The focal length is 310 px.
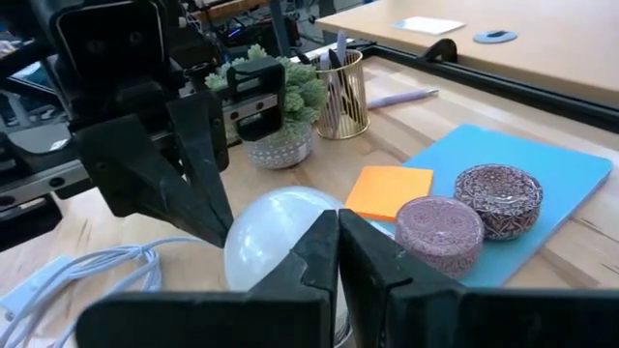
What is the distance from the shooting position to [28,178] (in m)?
0.15

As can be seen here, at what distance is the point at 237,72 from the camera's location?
0.20 meters

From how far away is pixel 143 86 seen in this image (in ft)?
0.55

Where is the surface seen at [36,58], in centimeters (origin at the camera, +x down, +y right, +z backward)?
(-6.1, -14.3, -16.4)

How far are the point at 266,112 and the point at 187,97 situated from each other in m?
0.07

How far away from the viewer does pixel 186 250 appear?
1.101 ft

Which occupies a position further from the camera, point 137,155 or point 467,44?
point 467,44

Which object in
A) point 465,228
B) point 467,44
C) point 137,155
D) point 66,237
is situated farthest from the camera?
point 467,44

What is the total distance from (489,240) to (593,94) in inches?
12.29

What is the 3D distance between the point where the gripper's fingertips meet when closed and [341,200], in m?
0.24

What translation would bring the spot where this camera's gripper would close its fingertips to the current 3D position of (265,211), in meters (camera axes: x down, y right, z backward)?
(-0.004, -0.028, -0.017)

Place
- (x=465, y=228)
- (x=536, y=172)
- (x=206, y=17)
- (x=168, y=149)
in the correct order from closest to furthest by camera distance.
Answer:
(x=168, y=149) < (x=465, y=228) < (x=536, y=172) < (x=206, y=17)

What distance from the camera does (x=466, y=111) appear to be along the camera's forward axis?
16.97 inches

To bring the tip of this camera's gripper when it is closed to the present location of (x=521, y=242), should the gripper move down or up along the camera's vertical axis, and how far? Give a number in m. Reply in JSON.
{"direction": "down", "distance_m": 0.035}

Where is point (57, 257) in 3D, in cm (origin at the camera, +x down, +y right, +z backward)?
(9.1, -27.4, -34.1)

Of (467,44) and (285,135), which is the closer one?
(285,135)

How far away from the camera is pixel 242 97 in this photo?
8.29 inches

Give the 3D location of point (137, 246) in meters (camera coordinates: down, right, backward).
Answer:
(0.080, -0.189, -0.347)

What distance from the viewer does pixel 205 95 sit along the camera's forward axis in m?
0.17

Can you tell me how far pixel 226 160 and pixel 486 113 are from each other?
1.199 feet

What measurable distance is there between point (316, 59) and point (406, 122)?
0.15 m

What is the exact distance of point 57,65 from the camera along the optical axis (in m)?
0.15

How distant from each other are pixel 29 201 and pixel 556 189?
0.39 meters

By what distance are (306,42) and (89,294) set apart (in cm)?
302.7

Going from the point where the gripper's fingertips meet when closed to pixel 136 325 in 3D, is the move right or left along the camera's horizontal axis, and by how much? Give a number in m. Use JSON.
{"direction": "left", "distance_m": 0.029}

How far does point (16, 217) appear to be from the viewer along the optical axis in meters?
0.16

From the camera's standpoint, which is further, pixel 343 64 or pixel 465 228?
pixel 343 64
